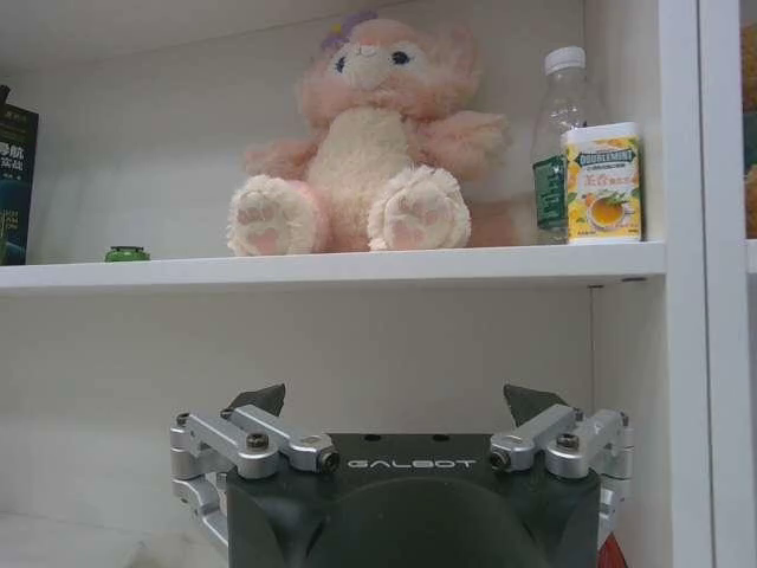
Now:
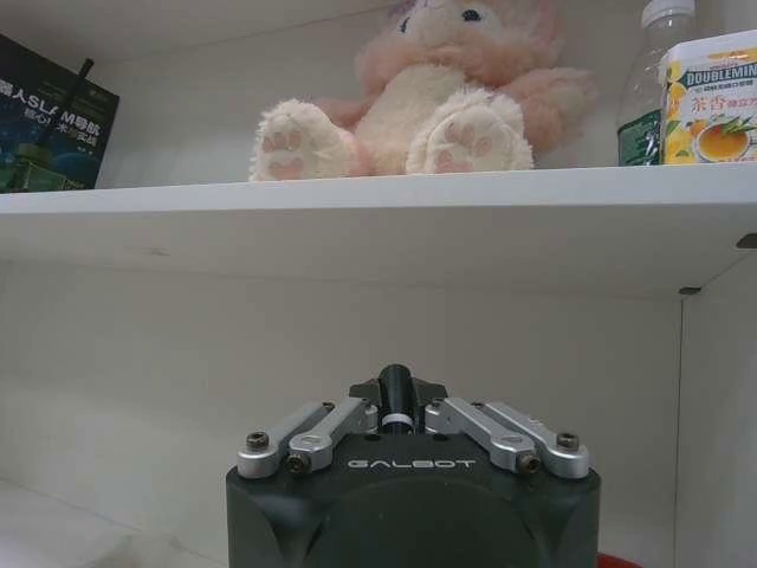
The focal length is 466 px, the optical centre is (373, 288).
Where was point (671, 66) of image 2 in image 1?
[568, 147]
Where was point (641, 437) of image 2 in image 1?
[566, 399]
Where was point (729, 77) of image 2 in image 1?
[609, 160]
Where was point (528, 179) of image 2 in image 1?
[474, 256]
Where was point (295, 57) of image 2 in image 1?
[226, 72]
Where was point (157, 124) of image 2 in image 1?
[89, 144]
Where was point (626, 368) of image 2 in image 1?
[552, 346]
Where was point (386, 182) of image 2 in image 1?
[357, 259]
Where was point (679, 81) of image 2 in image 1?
[575, 160]
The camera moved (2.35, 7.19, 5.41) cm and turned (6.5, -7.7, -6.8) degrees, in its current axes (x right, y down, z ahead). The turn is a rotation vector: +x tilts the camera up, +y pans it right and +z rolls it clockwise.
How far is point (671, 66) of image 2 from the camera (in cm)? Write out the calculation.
In image 1: (568, 147)
Lens distortion: small
Corrected for the turn = (568, 147) rotated by (-6.5, 7.7, 6.8) degrees = (653, 224)
Parallax in y = 224 - 66 = 158 px
Pixels from centre = 224 - 288 = -64 px
Depth = (focal length · move down - pixels from centre · move ahead) / parallax = (466 · 7.19 - (-64) · 5.41) / 158 = (3350.54 - (-346.24)) / 158 = 3696.78 / 158 = 23.4 cm
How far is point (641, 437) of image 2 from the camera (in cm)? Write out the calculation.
In image 1: (566, 399)
Lens distortion: small
Corrected for the turn = (566, 399) rotated by (-6.5, 7.7, 6.8) degrees = (634, 495)
Parallax in y = 495 - 437 = 58 px
Pixels from centre = 495 - 288 = 207 px
Depth = (focal length · move down - pixels from centre · move ahead) / parallax = (466 · 7.19 - 207 · 5.41) / 58 = (3350.54 - 1119.87) / 58 = 2230.67 / 58 = 38.5 cm
